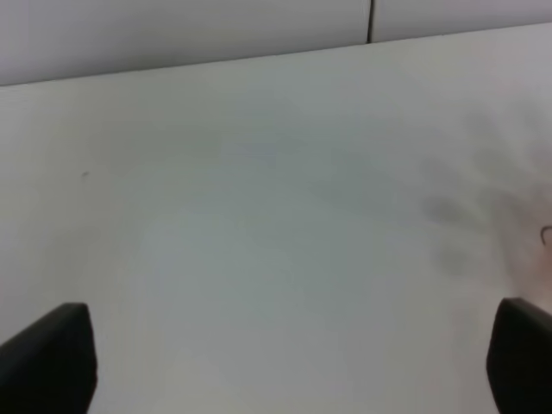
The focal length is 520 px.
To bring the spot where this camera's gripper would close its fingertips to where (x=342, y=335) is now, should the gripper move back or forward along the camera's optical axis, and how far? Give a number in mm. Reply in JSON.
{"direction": "forward", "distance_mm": 211}

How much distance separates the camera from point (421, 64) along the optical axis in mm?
470

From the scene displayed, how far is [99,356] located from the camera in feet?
1.107

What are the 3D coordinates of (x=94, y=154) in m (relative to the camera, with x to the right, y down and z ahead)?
(-0.150, -0.045, 0.424)

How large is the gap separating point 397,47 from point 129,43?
0.265m

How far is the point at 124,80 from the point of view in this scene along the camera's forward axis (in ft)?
1.549

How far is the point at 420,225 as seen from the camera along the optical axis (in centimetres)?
38.0

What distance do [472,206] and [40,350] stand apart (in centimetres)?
34.7

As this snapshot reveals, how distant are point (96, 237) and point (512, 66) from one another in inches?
14.85

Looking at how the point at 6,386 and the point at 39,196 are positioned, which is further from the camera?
the point at 39,196

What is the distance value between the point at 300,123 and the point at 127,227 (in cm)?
16.4

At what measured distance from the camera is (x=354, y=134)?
1.413ft

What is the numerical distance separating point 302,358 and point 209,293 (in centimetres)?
7.5

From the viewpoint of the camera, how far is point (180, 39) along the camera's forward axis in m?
0.537

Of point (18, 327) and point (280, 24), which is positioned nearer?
point (18, 327)

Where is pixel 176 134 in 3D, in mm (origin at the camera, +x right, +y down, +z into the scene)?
(-87, -63, 434)

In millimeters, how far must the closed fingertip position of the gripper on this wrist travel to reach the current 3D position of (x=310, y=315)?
222

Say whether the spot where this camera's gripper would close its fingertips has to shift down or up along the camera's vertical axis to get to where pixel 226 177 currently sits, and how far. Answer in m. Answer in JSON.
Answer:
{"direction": "up", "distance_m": 0.057}

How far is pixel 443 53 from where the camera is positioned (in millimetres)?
474

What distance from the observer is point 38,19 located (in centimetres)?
49.7

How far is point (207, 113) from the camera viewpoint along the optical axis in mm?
448

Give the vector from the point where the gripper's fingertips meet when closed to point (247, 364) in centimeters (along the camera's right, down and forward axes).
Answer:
(-2.4, 6.5, 20.3)

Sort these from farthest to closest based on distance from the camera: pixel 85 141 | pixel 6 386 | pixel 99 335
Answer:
pixel 85 141, pixel 99 335, pixel 6 386

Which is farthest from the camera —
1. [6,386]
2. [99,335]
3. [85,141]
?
[85,141]

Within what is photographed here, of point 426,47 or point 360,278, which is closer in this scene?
point 360,278

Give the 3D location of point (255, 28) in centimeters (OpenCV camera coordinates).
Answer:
(-2.6, -18.7, 53.8)

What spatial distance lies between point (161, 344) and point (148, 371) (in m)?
0.017
